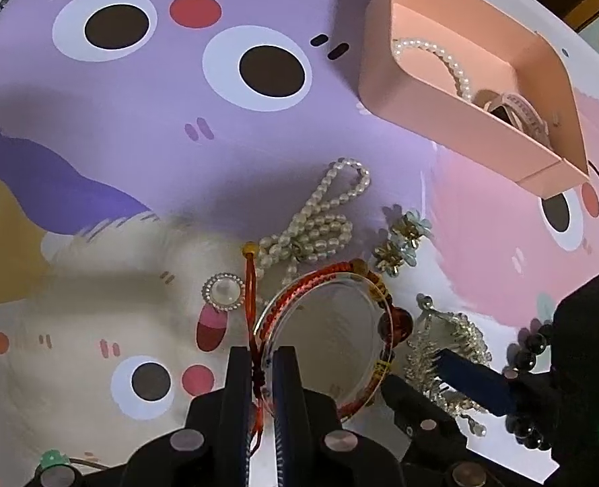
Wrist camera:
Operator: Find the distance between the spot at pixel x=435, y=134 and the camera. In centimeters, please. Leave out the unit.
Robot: 25.2
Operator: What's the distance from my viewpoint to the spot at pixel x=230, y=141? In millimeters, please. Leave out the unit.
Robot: 212
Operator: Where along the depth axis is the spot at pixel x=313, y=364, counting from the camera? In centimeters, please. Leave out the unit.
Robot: 19.7
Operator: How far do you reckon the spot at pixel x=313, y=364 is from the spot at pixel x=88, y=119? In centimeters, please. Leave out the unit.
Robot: 17.1
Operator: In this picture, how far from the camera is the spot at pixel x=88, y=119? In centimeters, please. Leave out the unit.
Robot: 19.0
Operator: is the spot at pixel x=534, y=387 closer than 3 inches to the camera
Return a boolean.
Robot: false
